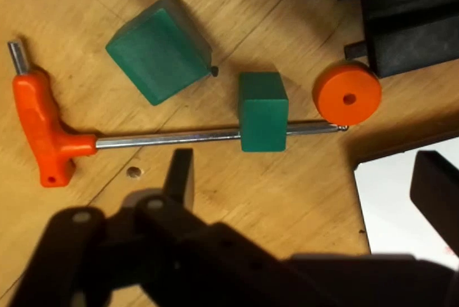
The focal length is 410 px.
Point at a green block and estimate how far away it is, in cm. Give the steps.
Position in the image: (157, 47)
Edge pixels: (126, 75), (196, 28)
Apparent size = √((196 − 126)² + (75 − 28)²) = 84 px
Physical size ≈ 4.3 cm
Distance from the camera = focal length × physical size / apparent size = 410 × 4.3 / 84 = 21.0 cm
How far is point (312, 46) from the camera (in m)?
0.228
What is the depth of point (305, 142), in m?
0.258
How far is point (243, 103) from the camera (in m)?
0.204
